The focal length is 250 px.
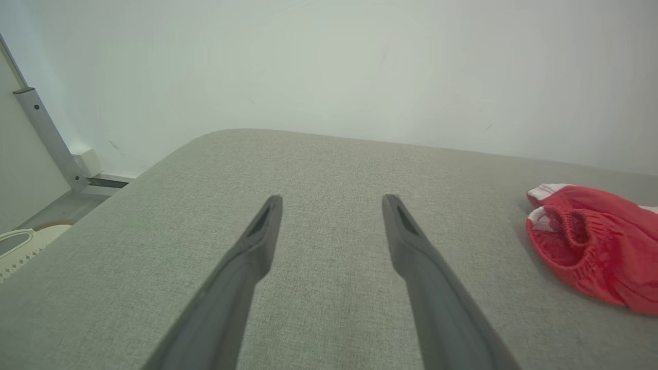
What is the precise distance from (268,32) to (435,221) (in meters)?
0.524

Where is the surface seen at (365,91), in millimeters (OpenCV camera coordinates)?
(81, -239, 566)

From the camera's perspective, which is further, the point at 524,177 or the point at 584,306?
the point at 524,177

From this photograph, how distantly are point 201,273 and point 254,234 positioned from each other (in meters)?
0.166

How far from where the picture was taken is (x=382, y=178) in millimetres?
333

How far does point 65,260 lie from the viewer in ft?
0.733

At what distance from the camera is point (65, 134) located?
75.7 centimetres

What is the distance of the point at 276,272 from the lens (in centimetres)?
21.9

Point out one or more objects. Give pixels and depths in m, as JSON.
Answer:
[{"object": "elastic waistband", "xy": [571, 231], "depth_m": 0.208}]

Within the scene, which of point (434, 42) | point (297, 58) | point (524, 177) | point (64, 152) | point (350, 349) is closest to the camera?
point (350, 349)

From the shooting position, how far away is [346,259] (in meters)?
0.230

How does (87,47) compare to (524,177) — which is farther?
(87,47)

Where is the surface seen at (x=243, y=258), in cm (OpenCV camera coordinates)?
(-2.7, 1.9, 7.7)

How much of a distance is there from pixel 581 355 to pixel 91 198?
1.154 meters

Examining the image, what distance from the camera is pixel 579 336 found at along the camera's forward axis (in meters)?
0.181

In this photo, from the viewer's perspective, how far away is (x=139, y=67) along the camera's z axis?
607 millimetres

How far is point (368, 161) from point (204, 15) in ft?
1.647

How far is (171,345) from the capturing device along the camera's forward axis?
0.053m
